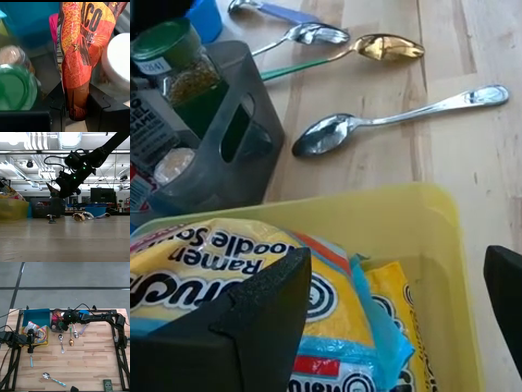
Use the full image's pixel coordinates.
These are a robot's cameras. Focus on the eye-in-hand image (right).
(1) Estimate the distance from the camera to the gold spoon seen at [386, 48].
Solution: About 32.9 centimeters.
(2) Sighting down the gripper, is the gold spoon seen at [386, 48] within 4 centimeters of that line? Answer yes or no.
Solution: No.
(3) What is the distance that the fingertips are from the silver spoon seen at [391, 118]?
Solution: About 19.9 centimeters.
